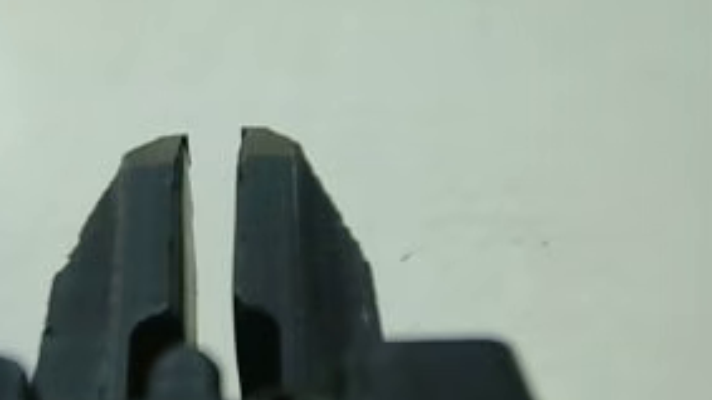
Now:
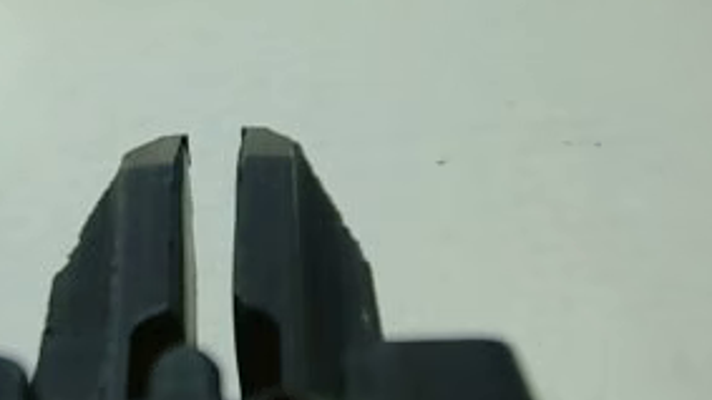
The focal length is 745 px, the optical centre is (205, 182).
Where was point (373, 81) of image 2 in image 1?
[358, 159]
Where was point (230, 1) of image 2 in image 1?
[222, 77]
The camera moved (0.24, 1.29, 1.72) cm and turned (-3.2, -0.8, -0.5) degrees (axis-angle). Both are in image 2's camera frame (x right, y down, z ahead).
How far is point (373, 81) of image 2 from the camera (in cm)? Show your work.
Match in image 1: (358, 159)
Lens distortion: small
Without the rotation = (358, 159) rotated by (3.2, 0.8, 0.5) degrees = (370, 118)
Disparity in y = 118 - 81 = 37 px
Pixels from centre = 118 - 182 = -64 px
Depth = (focal length × move down - pixels from centre × move ahead) / disparity = (745 × 1.29 - (-64) × 1.72) / 37 = (961.05 - (-110.08)) / 37 = 1071.13 / 37 = 28.9 cm
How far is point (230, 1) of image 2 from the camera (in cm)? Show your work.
Match in image 1: (222, 77)
Lens distortion: small
Without the rotation = (222, 77) rotated by (3.2, 0.8, 0.5) degrees = (234, 34)
Disparity in y = 34 - 1 = 33 px
Pixels from centre = 34 - 182 = -148 px
Depth = (focal length × move down - pixels from centre × move ahead) / disparity = (745 × 1.29 - (-148) × 1.72) / 33 = (961.05 - (-254.56)) / 33 = 1215.61 / 33 = 36.8 cm
